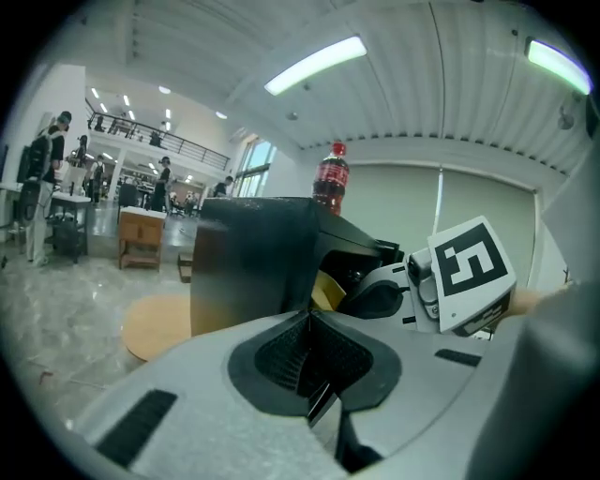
The red-capped cola bottle at 331,181 closer than 0.5 m to the lens? (Y/N)
Y.
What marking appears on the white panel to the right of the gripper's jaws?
The white panel bears a black square marker with a blocky white pattern inside it.
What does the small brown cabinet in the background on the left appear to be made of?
Wood, by its appearance.
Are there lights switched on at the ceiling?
Yes, bright lights are switched on at the ceiling.
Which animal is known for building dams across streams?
The beaver is known for building dams across streams.
